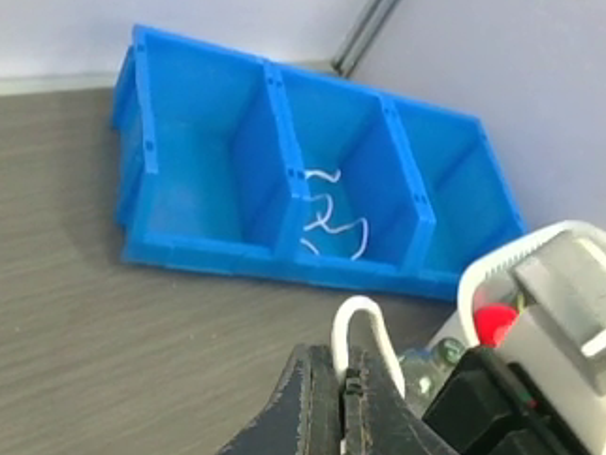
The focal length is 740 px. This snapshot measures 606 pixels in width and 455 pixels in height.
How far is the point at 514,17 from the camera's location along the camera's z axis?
930mm

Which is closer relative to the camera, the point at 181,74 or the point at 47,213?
the point at 47,213

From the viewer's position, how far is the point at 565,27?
882 mm

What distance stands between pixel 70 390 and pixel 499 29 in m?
0.678

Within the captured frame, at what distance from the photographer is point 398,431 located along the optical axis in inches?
3.67

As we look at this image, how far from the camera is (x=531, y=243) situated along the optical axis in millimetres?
782

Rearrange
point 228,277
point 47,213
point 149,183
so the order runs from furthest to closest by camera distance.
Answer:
point 228,277 → point 47,213 → point 149,183

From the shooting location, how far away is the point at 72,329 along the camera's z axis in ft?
2.144

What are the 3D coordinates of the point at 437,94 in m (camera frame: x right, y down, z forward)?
(0.191, -0.186, 1.044)

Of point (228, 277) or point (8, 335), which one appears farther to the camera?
point (228, 277)

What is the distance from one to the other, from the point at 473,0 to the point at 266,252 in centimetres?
47.6

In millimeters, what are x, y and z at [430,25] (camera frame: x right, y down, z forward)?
(177, -279, 1030)

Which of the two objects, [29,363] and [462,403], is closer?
[462,403]

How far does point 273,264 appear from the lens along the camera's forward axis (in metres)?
0.745

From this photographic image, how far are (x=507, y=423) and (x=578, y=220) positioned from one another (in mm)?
734

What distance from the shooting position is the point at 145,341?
2.220ft

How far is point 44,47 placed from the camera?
2.690ft

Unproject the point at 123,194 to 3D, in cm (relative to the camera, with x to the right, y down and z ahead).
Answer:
(-17.3, -3.1, 73.3)

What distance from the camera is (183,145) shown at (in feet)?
2.804

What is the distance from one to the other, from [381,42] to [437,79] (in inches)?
4.63

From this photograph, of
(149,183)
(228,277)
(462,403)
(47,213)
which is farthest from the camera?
(228,277)

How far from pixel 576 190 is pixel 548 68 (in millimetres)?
156

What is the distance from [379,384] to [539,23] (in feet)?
2.904
